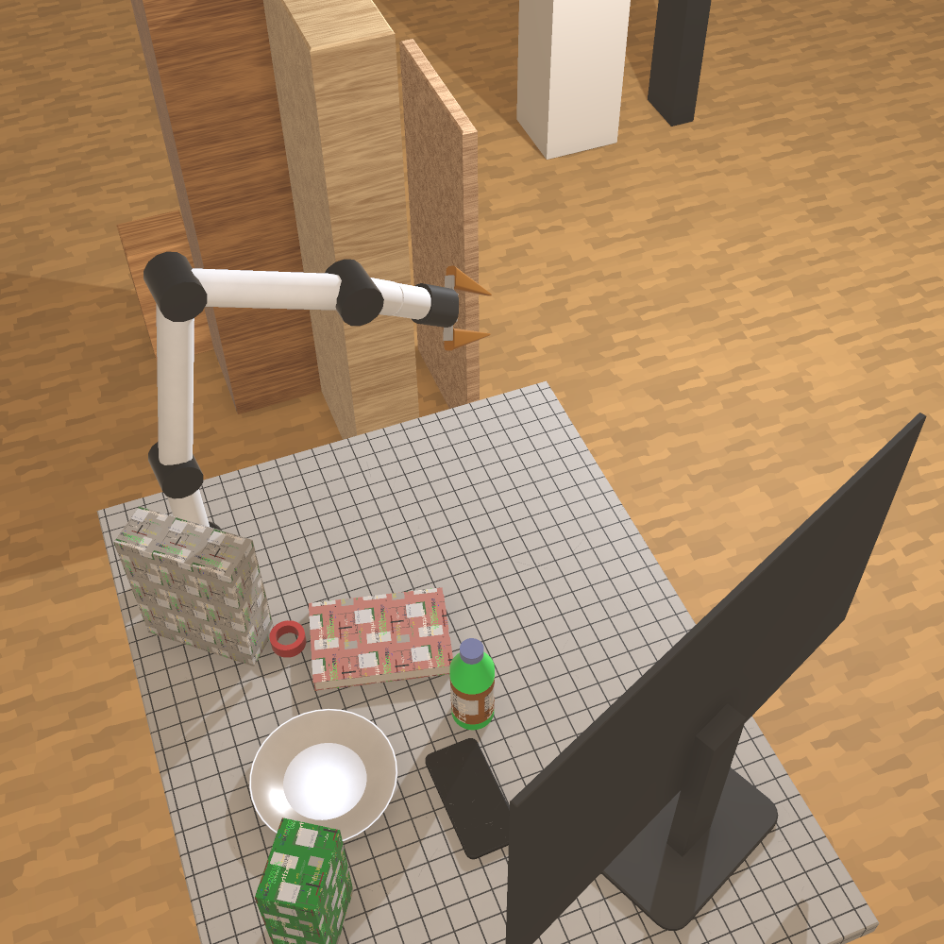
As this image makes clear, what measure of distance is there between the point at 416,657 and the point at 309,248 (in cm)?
136.0

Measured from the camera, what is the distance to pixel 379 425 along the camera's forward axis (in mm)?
2844

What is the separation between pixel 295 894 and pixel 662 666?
502 mm

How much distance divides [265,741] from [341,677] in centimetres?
13.1

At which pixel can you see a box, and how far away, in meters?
[196, 584], 1.531 meters

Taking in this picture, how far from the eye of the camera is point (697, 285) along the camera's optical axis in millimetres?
3477

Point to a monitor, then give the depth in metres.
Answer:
(693, 732), 1.250 metres

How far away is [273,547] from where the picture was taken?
5.839 ft

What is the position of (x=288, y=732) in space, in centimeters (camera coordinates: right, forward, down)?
(-24.0, 156.2, 33.9)

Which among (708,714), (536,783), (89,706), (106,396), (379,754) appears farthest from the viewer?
(106,396)

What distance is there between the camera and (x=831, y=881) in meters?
1.442

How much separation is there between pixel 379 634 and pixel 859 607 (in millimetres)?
1489

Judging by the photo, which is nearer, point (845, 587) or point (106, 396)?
point (845, 587)

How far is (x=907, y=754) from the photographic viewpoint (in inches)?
98.33

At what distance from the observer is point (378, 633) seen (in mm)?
1653

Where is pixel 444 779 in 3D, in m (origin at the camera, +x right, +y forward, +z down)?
(-0.035, 1.525, 0.392)

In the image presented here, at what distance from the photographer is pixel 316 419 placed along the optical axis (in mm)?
3143

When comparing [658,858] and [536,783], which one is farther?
[658,858]

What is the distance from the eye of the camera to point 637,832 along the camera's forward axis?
132.1 centimetres
